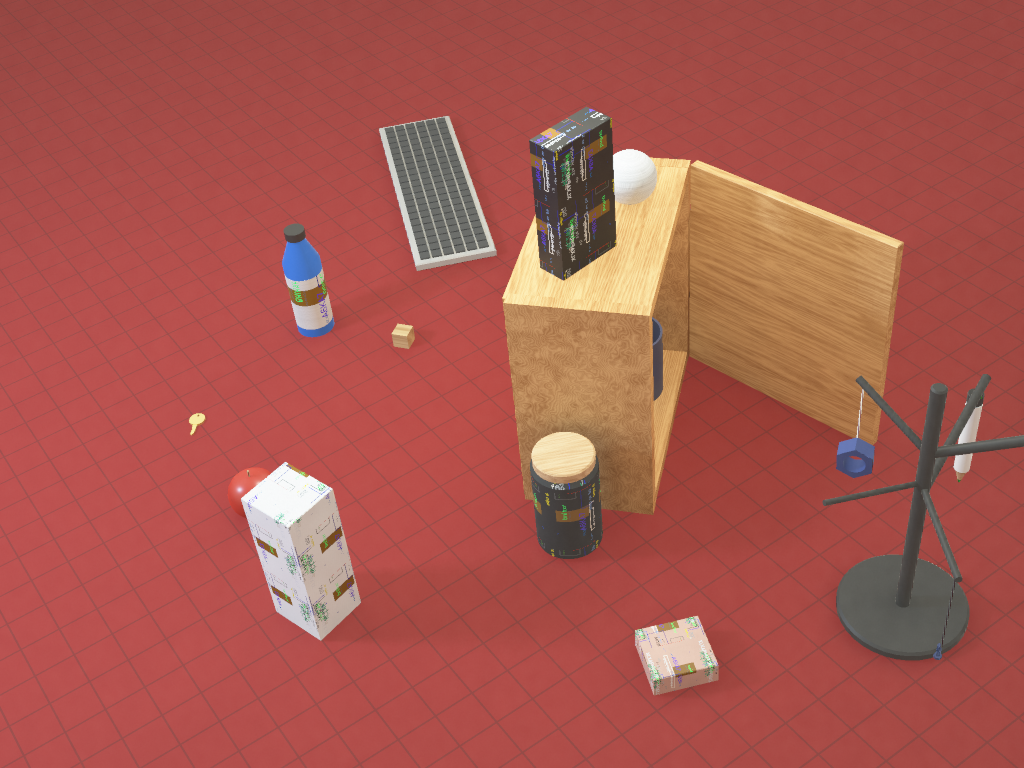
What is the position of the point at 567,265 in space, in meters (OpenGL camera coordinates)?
(0.064, 0.136, -1.544)

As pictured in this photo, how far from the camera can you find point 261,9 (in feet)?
9.451

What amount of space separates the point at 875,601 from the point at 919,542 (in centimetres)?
11.7

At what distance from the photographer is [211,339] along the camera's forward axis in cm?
205.1

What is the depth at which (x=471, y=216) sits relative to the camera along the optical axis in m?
2.208

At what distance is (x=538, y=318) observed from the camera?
1535mm

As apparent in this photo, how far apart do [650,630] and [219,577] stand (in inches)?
21.62

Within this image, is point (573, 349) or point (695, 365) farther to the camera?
point (695, 365)

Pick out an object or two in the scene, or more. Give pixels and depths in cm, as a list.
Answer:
- cube (403,336): 198.1 cm

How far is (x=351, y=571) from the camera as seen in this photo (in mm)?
1600

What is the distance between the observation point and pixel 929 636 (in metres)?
1.519

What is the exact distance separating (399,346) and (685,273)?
44.9cm

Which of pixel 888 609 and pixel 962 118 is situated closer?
pixel 888 609

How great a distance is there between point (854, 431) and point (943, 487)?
13.5 centimetres

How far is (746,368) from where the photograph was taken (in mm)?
1853

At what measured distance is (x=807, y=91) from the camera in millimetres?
2444

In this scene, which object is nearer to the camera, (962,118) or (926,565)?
(926,565)

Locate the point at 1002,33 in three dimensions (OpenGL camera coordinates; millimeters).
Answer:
(926, 662, -2541)
